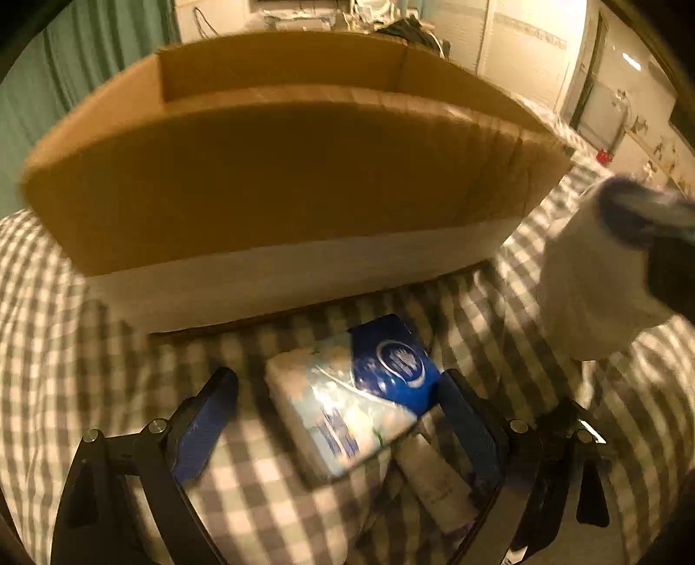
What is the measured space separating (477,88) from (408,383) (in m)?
0.18

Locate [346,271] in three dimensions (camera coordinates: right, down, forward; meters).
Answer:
(0.003, -0.010, 0.106)

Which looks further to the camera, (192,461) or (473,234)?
(473,234)

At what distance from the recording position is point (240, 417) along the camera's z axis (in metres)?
0.10

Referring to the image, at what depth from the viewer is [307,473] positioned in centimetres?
8.8

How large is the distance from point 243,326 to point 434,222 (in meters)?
0.10

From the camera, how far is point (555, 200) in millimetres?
186

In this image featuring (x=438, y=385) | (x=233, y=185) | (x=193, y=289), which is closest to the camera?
(x=233, y=185)

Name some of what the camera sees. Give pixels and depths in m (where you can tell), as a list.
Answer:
- glove (587, 278)
- cardboard box (278, 187): 0.062 m
- blue-and-white tissue pack (348, 404): 0.090 m
- pale tube (439, 483): 0.087 m

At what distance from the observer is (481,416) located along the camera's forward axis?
0.244ft

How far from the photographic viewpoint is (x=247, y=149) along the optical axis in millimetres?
50

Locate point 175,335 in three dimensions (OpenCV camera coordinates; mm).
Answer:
(-82, 20, 115)

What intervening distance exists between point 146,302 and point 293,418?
0.07 m

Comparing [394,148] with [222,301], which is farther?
[222,301]

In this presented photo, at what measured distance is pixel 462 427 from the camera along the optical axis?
0.08 meters

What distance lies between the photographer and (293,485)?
8.4 centimetres

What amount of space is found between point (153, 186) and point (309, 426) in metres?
0.09

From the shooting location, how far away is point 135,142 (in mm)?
36
